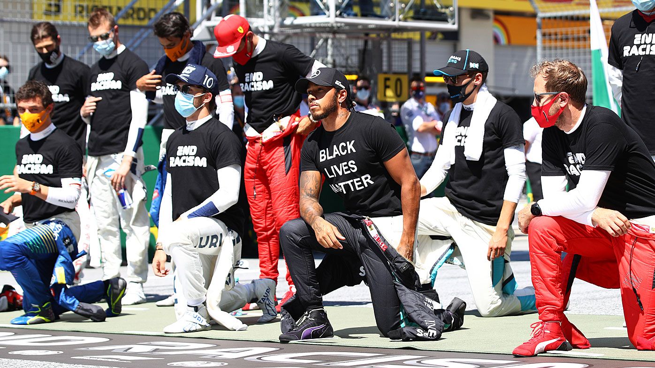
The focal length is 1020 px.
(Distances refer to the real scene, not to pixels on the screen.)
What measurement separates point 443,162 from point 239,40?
73.7 inches

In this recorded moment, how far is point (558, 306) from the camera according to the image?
219 inches

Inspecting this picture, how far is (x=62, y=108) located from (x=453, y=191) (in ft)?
13.1

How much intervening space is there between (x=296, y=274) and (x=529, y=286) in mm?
2658

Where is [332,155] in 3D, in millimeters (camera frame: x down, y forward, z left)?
(-183, 6496, -31)

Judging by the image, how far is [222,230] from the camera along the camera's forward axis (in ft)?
23.2

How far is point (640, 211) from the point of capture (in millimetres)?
5559

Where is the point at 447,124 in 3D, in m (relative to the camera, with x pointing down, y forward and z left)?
(-0.45, 7.61, -0.90)

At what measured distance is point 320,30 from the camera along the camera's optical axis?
1495 cm

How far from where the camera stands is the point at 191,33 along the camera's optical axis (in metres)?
8.80

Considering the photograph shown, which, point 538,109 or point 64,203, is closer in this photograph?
point 538,109

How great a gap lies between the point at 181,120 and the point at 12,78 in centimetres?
513

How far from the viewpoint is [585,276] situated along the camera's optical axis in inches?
234

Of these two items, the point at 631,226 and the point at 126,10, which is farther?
the point at 126,10

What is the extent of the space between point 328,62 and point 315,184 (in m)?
9.04

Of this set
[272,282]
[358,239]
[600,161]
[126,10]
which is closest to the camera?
[600,161]

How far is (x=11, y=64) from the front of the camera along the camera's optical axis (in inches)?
502

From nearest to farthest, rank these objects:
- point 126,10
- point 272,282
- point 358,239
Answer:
point 358,239 < point 272,282 < point 126,10

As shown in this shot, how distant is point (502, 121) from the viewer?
7.31 meters

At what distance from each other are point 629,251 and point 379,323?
164 cm

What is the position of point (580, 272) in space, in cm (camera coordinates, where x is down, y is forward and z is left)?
(51, 591, -147)

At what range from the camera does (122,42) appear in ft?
45.4

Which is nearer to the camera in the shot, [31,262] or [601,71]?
[31,262]
